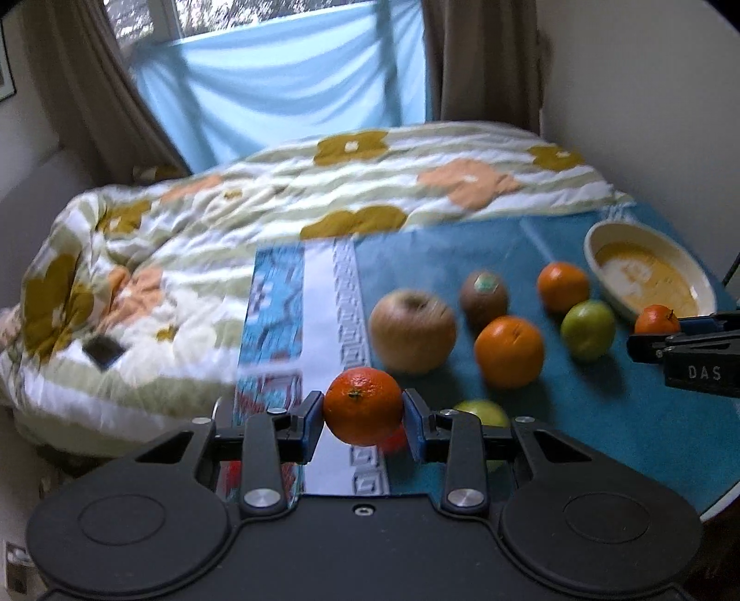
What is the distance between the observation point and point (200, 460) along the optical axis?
2.97 inches

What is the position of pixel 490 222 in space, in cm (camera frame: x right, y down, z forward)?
(17.8, -13.9, 45.2)

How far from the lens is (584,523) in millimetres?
47

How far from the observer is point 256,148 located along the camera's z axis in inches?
58.75

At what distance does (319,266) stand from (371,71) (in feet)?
4.65

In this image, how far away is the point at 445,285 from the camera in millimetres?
378

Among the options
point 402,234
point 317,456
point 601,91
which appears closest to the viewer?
point 317,456

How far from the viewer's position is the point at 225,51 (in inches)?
43.50

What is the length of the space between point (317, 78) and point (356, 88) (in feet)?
0.63

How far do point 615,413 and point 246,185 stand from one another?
1.16m

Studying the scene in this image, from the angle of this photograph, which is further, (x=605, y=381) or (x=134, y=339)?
(x=134, y=339)

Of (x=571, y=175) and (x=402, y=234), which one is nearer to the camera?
(x=402, y=234)

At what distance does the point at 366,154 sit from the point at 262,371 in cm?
101.1

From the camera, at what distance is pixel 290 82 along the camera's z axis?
128.9 cm

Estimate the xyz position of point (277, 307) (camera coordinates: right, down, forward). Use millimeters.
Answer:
(-100, -15, 386)

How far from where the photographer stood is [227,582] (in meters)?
0.04

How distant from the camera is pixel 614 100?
80.1cm

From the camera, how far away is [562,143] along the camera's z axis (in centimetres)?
122.0

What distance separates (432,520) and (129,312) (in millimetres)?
923

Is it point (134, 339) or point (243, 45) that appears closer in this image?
point (134, 339)

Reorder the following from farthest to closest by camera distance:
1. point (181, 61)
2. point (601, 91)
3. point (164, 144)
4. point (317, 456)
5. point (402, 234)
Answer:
1. point (164, 144)
2. point (181, 61)
3. point (601, 91)
4. point (402, 234)
5. point (317, 456)

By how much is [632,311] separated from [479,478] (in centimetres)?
33.0

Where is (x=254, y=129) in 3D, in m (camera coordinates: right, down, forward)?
(-0.532, -0.923, 1.421)
